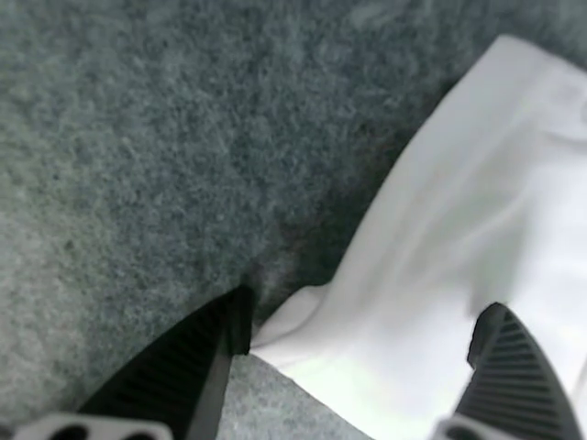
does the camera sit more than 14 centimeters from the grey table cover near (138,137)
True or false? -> false
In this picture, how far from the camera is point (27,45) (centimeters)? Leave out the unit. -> 9.4
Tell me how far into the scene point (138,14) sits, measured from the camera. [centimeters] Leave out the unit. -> 9.4
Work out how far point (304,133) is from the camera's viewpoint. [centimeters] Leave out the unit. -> 10.7
